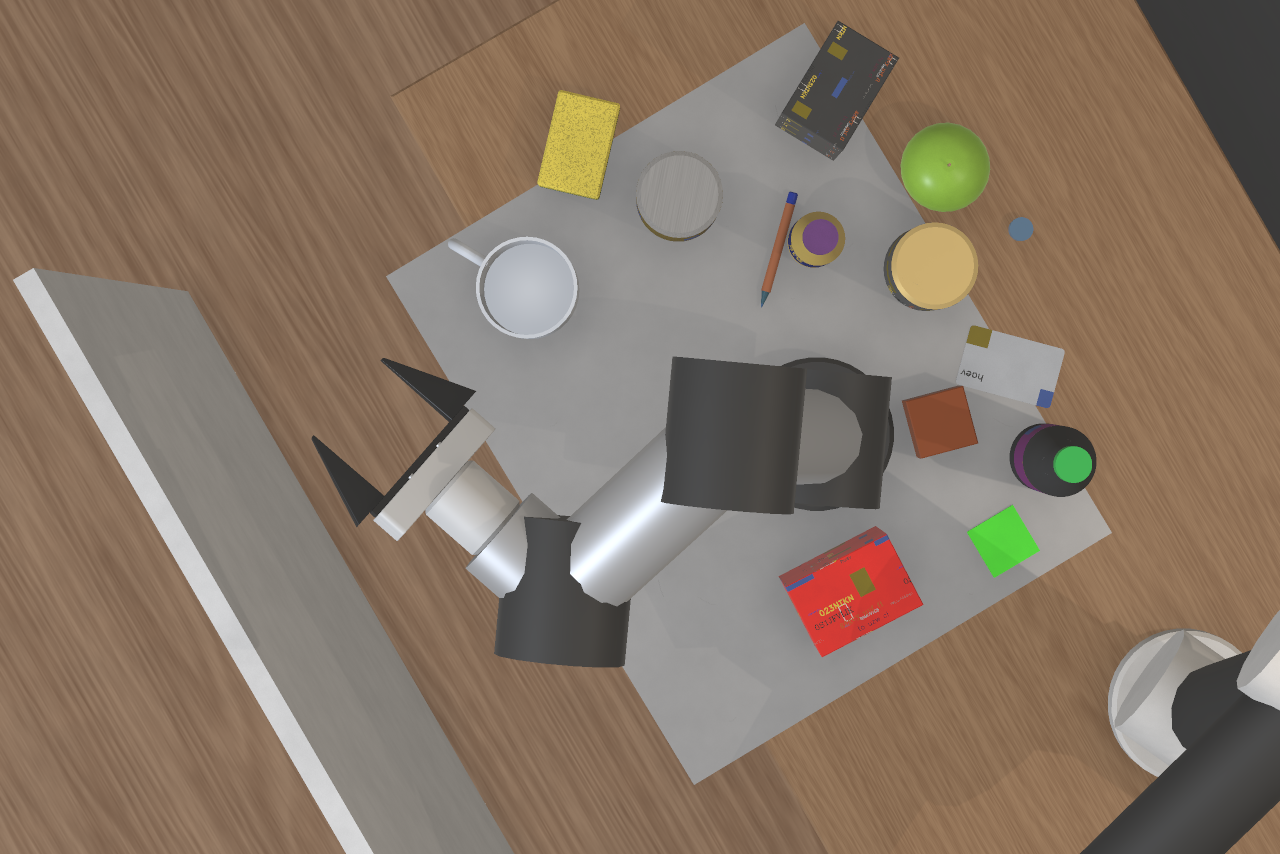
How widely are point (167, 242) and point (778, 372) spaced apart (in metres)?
1.554

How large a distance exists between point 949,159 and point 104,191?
4.307 feet

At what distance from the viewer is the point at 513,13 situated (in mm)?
4200

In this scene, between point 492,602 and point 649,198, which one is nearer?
point 649,198

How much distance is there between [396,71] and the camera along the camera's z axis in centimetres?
420.1

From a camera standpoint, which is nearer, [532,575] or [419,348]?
[532,575]

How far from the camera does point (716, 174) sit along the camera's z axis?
3.183 m

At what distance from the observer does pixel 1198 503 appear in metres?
3.295

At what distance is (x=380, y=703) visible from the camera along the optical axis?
378.5 centimetres

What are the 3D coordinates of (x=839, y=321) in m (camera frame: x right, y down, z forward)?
(0.175, -0.093, 3.292)

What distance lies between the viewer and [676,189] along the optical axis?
3.180 m

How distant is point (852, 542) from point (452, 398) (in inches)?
18.43

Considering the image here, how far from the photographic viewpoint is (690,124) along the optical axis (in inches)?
129.49

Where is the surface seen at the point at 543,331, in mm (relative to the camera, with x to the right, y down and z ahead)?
(-85, -84, 3288)

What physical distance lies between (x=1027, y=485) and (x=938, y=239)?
0.771 ft

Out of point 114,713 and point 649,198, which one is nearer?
point 649,198

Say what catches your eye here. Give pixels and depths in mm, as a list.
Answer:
- pen [778, 246]: 3282 mm
- card [1010, 366]: 3292 mm

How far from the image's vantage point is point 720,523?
3.295 meters
